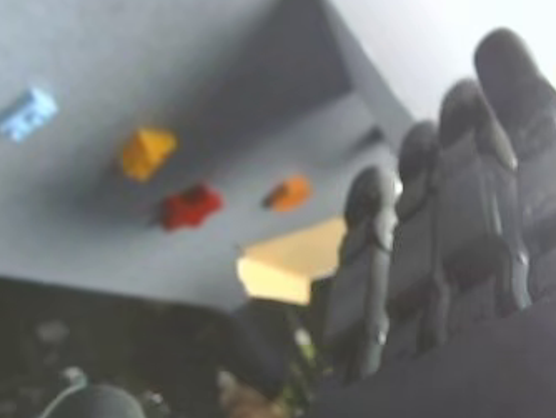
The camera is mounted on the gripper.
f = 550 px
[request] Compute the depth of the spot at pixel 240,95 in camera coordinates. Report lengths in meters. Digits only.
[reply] 0.455
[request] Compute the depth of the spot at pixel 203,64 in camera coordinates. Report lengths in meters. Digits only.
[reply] 0.406
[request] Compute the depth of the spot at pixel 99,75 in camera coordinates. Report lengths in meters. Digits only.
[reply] 0.373
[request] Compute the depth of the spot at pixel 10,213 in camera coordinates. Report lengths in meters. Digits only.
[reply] 0.454
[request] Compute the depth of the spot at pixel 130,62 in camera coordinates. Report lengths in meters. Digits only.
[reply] 0.374
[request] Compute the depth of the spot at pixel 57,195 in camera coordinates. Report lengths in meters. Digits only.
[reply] 0.460
